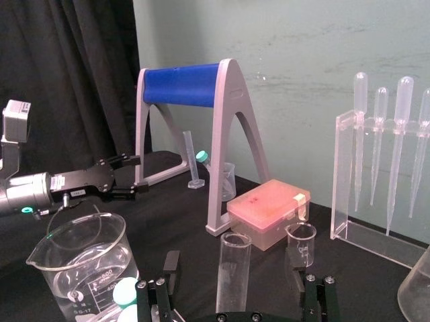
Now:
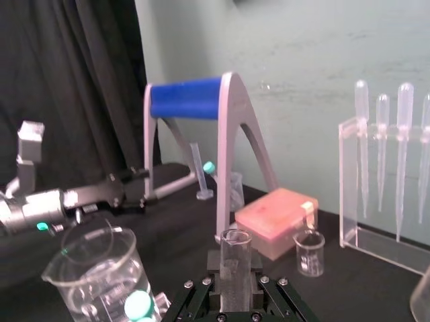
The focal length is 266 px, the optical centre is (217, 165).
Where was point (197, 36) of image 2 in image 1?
[193, 22]
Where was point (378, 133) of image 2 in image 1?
[375, 127]
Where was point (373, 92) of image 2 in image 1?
[371, 87]
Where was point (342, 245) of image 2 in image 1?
[332, 238]
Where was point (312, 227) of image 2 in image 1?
[303, 219]
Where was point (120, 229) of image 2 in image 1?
[109, 215]
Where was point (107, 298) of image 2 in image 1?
[94, 284]
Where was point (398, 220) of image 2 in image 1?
[388, 214]
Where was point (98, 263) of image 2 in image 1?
[86, 248]
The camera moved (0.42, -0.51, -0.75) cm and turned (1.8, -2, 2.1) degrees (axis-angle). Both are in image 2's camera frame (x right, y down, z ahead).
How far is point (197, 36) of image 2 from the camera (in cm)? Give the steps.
Same point in image 1: (193, 22)
Lens distortion: small
With the camera's turn undone = (193, 22) rotated by (-1.8, 2, -2.1) degrees = (198, 34)
Disparity in y = 34 - 36 = -2 px, too small to triangulate
Depth ~ 101.7 cm
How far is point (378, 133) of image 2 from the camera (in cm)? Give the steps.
Same point in image 1: (375, 127)
Lens distortion: small
With the camera's turn undone = (375, 127) rotated by (-1.8, 2, -2.1) degrees = (386, 129)
Disparity in x = 386 - 378 = 8 px, too small to triangulate
Depth ~ 32.1 cm
